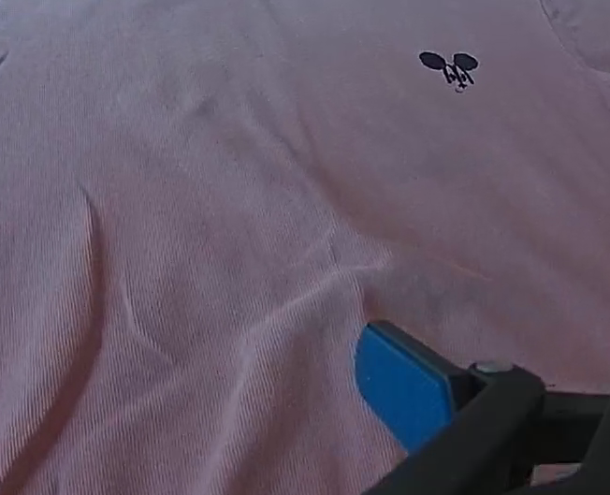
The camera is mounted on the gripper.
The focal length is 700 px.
camera-to-surface at <476, 72> distance (m)	0.495
measured depth of the surface at <498, 177> (m)	0.430
the surface at <550, 353> depth (from camera) (m)	0.356
which nearer the surface at <452, 253> vs the surface at <561, 418>	surface at <561, 418>
viewer distance to the surface at <248, 414> (m)	0.309
the surface at <370, 147> distance from lens (m)	0.430
